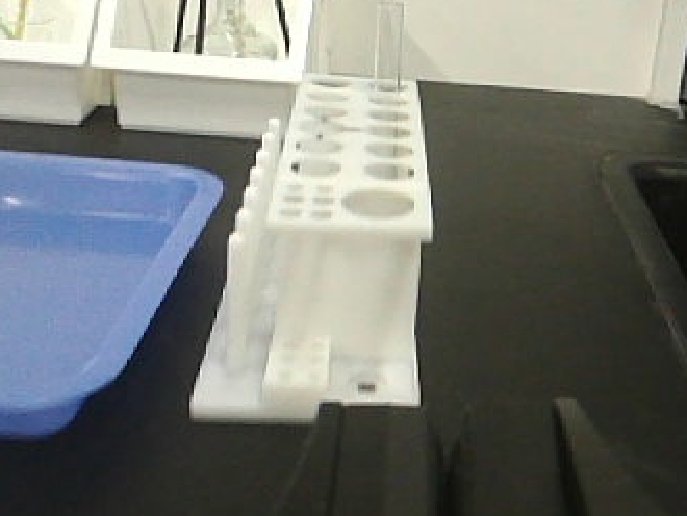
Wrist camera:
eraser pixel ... Not in the image
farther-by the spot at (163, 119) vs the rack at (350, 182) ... 33.8 centimeters
